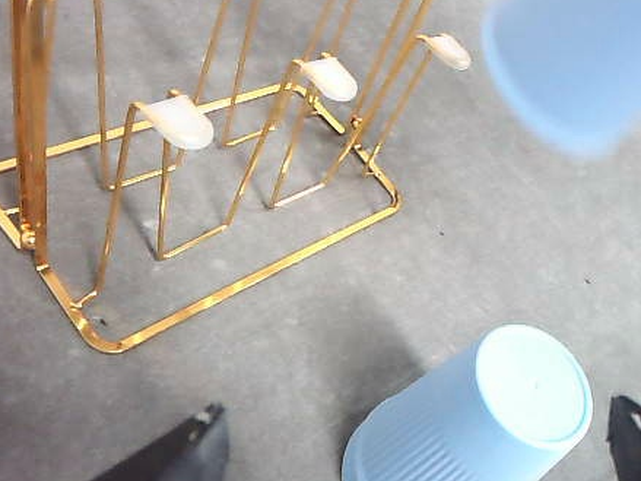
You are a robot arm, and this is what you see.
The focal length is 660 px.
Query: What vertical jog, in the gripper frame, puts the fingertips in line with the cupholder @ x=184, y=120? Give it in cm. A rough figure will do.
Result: up by 3 cm
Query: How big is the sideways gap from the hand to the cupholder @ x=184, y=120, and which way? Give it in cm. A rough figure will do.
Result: left by 9 cm
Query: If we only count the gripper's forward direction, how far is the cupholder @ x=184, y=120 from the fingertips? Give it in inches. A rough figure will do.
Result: 6 in
